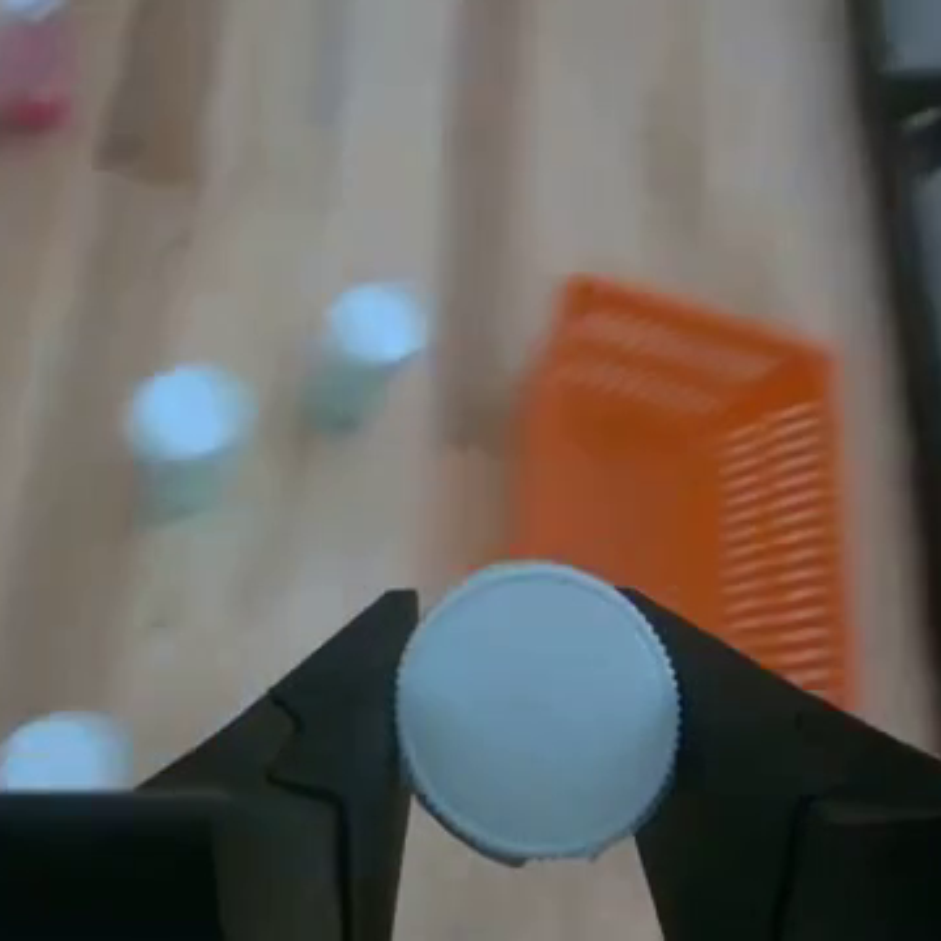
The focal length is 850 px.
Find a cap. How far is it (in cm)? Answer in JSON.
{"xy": [539, 704], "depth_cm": 7.9}
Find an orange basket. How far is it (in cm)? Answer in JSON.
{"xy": [678, 497], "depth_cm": 33.4}
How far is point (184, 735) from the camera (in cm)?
25.6
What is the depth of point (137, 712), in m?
0.254
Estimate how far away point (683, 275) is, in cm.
37.5
